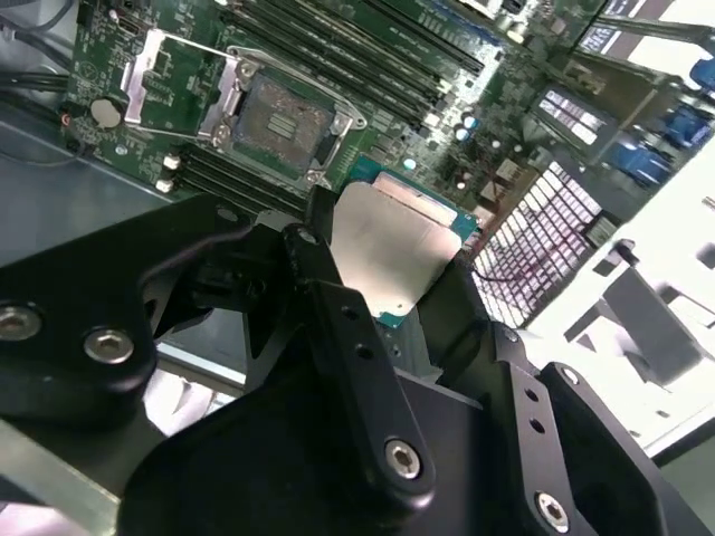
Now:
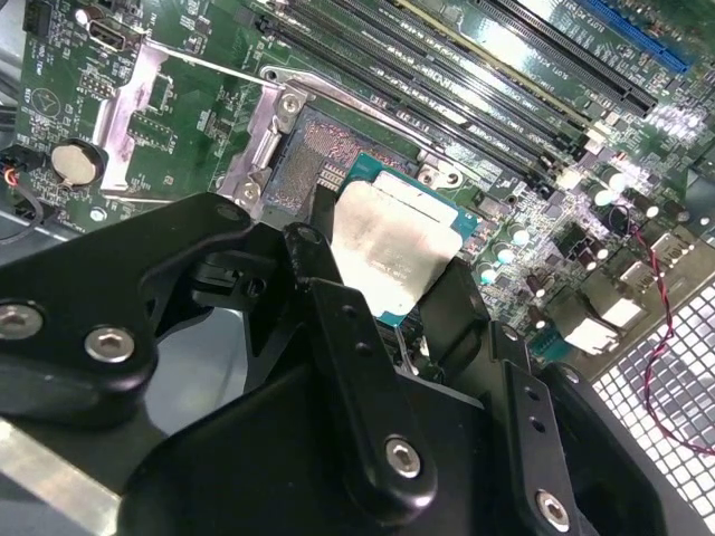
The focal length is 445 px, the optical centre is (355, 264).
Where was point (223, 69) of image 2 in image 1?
[202, 47]
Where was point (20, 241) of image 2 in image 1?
[68, 165]
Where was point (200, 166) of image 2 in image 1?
[190, 115]
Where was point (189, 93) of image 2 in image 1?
[181, 64]
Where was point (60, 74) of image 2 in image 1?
[98, 52]
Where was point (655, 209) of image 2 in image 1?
[497, 142]
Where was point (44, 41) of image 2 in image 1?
[88, 30]
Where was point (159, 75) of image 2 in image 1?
[161, 51]
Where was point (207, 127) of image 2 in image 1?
[193, 88]
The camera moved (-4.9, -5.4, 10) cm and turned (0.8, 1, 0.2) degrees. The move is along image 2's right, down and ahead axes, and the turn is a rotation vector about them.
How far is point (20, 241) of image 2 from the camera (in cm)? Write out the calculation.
In image 1: (68, 165)
Lens distortion: small
Corrected for the turn = (68, 165) rotated by (-0.8, -1, -0.2) degrees = (57, 171)
Disparity in y = 171 - 241 = -70 px
Pixels from centre = 171 - 264 = -93 px
Depth = (focal length * move down - pixels from centre * move ahead) / disparity = (445 * (-5.4) - (-93) * 10) / (-70) = (-2403 - (-930)) / (-70) = -1473 / (-70) = 21.0 cm
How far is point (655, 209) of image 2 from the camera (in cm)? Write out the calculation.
In image 1: (497, 142)
Lens distortion: small
Corrected for the turn = (497, 142) rotated by (-0.8, -1, -0.2) degrees = (488, 149)
Disparity in x = 488 - 655 = -167 px
Pixels from centre = 488 - 355 = 133 px
Depth = (focal length * move right - pixels from centre * move ahead) / disparity = (445 * (-4.9) - 133 * 10) / (-167) = (-2180.5 - 1330) / (-167) = -3510.5 / (-167) = 21.0 cm
